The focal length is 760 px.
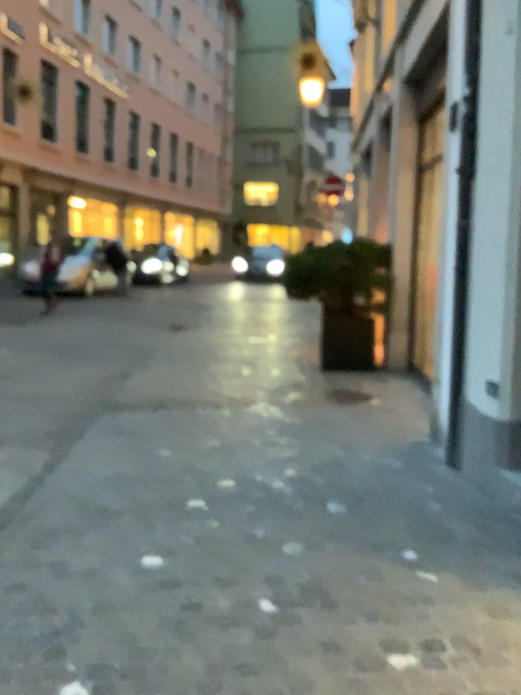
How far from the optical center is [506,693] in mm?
2256

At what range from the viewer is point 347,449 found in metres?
4.95

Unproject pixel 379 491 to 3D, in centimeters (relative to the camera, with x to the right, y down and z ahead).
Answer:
(63, 76, 409)

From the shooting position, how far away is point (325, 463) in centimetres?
463

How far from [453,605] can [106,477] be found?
2.18 metres

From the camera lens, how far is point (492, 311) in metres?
4.05

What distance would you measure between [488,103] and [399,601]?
8.51 feet

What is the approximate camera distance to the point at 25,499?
3.93 metres

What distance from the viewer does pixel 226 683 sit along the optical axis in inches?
90.8

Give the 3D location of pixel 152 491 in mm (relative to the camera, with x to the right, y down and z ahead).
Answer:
(-573, 766, 4072)

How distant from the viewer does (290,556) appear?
323 centimetres

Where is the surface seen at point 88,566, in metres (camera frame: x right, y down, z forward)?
(-0.70, 0.89, 3.12)

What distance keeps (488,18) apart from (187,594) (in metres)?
3.25

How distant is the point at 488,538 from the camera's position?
3.44m

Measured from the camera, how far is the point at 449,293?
4653 mm
